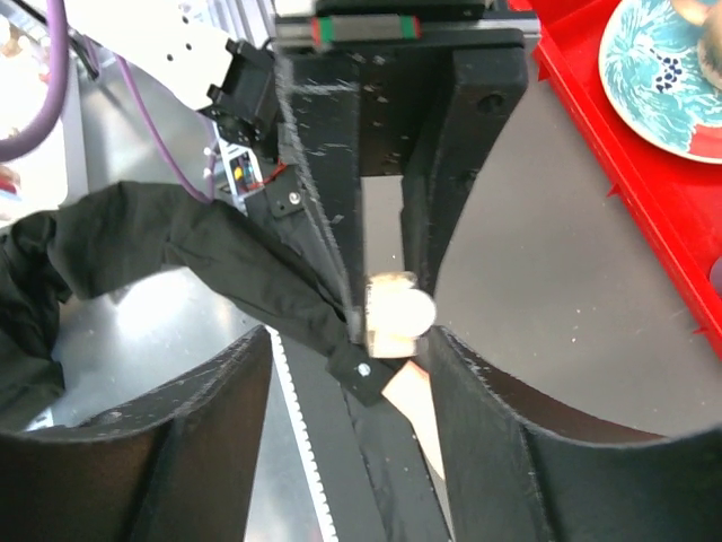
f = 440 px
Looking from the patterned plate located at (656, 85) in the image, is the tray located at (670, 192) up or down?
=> Down
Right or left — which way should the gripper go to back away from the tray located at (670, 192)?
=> Left
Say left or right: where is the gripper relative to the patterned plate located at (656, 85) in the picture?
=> Left
